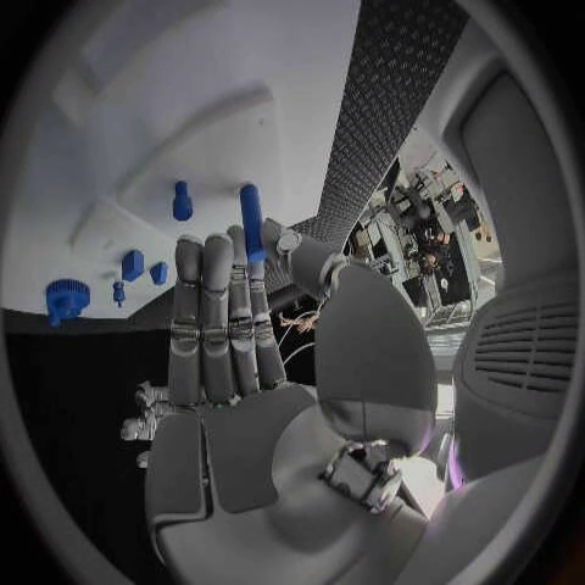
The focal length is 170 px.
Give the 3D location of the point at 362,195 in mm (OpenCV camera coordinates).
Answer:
(117, -122, 226)

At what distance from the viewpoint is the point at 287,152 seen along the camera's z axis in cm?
11.0

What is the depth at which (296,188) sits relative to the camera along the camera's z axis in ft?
0.510

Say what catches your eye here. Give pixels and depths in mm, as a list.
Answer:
- blue peg (251, 219): 115 mm

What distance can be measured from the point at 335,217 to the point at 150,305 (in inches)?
14.30

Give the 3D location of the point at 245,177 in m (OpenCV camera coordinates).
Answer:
(-0.033, -0.071, 0.112)

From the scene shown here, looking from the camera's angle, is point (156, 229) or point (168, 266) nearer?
point (156, 229)

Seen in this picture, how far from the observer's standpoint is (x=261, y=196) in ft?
0.471

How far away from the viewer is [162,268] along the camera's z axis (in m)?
0.144

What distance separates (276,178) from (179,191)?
8.0 cm

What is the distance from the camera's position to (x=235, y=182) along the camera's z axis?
0.363 feet

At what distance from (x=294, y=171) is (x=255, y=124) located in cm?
6.0

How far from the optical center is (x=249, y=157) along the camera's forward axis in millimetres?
97

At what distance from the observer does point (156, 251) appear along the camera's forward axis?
0.426ft

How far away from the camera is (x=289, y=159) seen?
117mm

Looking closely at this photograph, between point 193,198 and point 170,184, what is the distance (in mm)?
21

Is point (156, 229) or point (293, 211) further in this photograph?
point (293, 211)

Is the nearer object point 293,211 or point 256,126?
point 256,126
